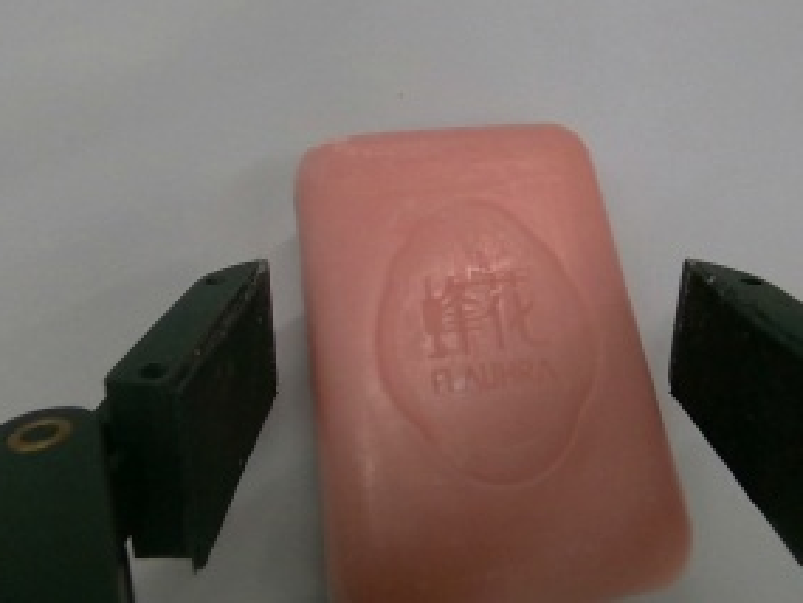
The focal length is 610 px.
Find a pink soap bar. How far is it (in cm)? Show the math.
Position in the image: (502, 497)
Edge pixels: (315, 381), (641, 354)
Apparent size = √((641 − 315)² + (381 − 354)²) = 327 px
Real size ≈ 4.9 cm
Depth = focal length × real size / apparent size = 610 × 4.9 / 327 = 9.1 cm
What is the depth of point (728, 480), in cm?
11.4
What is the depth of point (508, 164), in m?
0.10
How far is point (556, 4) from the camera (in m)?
0.15
